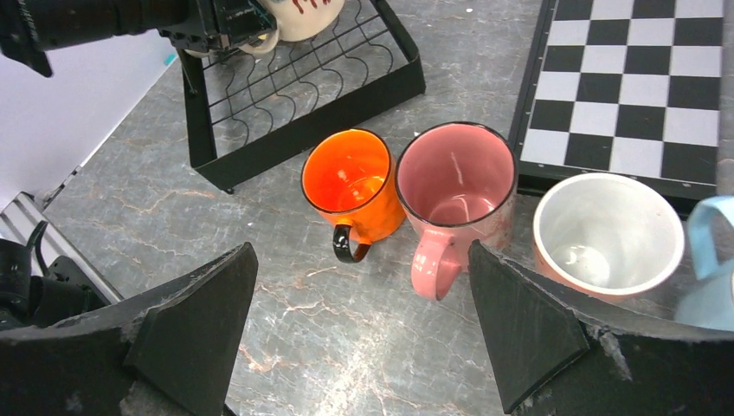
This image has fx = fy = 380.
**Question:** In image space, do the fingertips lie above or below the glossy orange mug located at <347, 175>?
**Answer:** below

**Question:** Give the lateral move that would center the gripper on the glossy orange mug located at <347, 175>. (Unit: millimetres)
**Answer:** 17 left

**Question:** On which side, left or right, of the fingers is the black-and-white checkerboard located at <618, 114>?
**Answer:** right

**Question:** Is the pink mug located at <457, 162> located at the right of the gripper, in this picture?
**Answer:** yes

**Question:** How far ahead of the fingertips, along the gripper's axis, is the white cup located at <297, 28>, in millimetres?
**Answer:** 308

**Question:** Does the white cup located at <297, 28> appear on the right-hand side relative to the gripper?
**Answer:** no

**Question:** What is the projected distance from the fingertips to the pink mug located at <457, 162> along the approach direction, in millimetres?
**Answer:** 150

